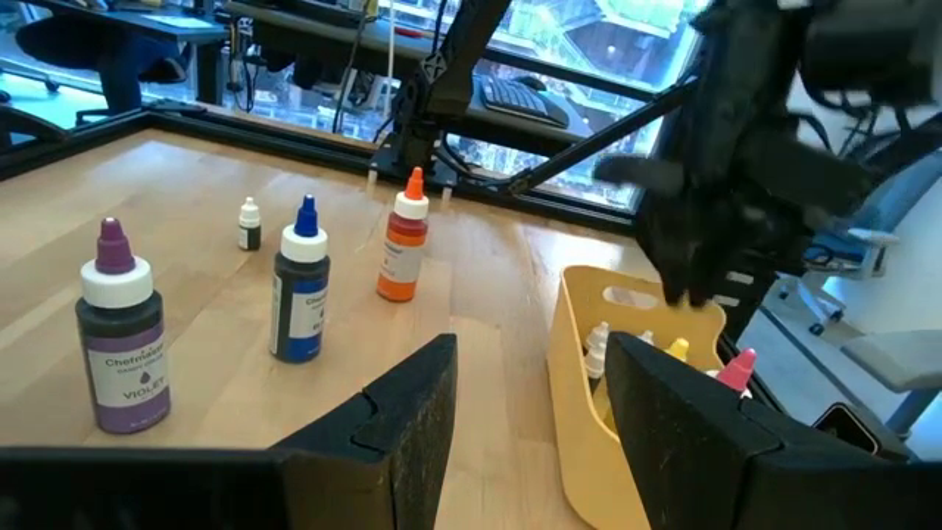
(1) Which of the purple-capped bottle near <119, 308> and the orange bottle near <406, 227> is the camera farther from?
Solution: the orange bottle
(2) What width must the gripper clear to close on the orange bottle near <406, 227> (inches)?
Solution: 1.2 inches
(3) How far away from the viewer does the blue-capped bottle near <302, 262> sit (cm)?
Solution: 30.1 centimeters
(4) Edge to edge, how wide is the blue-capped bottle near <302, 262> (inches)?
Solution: 1.3 inches
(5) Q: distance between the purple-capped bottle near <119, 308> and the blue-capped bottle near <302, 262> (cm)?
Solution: 9.9 centimeters
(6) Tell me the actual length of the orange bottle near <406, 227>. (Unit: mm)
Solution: 121 millimeters
